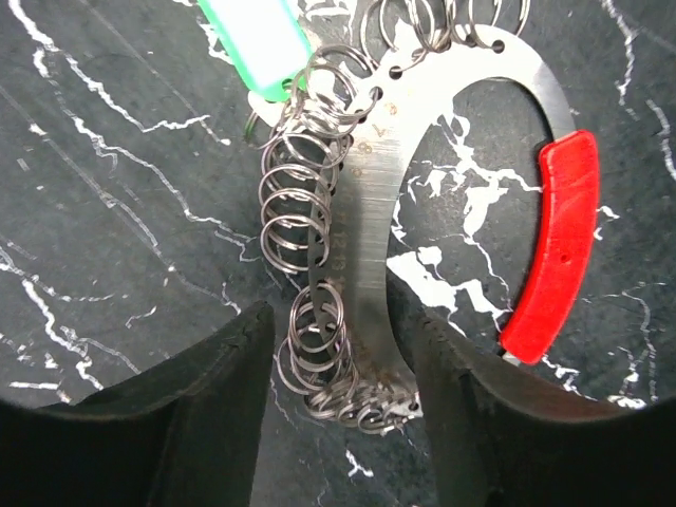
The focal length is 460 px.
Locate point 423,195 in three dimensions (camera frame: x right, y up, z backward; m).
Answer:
(0.028, 0.019, -0.150)

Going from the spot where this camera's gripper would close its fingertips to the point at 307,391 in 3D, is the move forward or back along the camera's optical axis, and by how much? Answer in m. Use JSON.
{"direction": "forward", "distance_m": 0.021}

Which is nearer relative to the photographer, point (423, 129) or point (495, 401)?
point (495, 401)

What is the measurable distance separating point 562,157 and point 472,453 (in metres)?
0.099

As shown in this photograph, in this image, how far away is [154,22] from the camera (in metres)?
0.135

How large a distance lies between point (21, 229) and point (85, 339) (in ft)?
0.142

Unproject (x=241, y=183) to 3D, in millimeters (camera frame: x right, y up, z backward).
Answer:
(-31, 23, -149)

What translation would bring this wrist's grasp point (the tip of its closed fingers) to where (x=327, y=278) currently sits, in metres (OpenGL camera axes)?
(-0.005, 0.011, -0.008)

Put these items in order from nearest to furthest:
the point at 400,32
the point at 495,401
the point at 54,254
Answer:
the point at 495,401 → the point at 400,32 → the point at 54,254

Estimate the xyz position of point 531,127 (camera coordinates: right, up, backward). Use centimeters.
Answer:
(6.1, 4.0, -14.3)

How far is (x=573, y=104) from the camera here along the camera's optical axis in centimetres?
14.1

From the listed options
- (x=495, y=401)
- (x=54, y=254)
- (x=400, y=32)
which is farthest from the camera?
(x=54, y=254)

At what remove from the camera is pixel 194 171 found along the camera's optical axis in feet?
0.484

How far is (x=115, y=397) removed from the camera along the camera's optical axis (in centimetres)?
7.4

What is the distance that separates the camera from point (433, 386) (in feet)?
0.397

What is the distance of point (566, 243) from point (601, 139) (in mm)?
35

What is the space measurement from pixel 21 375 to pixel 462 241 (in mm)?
168

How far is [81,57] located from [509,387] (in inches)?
5.78

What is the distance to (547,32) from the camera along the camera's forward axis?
13.4cm

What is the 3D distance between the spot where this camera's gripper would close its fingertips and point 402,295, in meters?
0.025

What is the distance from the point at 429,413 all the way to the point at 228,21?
12.7 cm

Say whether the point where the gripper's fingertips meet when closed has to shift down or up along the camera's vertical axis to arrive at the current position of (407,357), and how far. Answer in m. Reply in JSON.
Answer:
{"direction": "down", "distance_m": 0.019}

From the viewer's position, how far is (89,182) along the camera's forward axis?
0.488ft

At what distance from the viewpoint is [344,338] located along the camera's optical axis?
0.521 ft

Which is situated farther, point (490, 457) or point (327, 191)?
point (327, 191)

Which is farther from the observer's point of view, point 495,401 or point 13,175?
point 13,175

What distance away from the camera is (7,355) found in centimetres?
16.8
